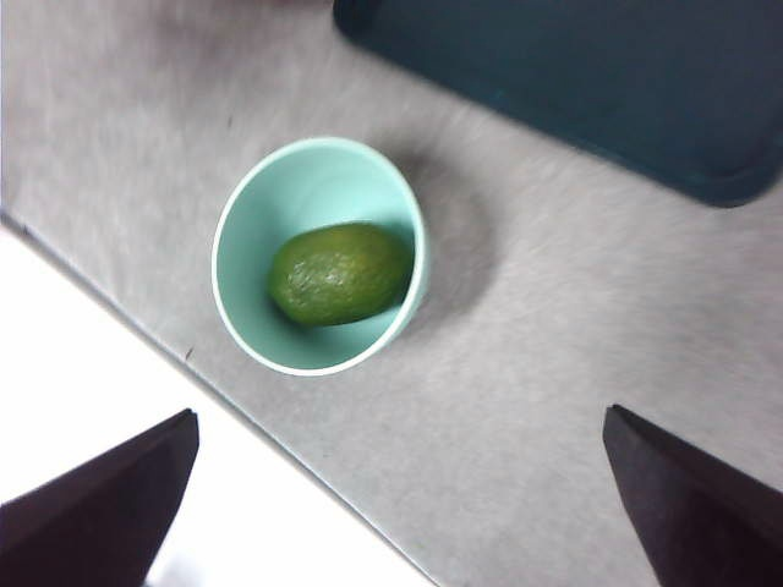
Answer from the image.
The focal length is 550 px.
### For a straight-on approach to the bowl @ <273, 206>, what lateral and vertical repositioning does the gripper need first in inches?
2.9 inches to the left and 0.1 inches up, roughly.

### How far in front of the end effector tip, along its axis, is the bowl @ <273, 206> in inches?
I'd say 8.4 inches.

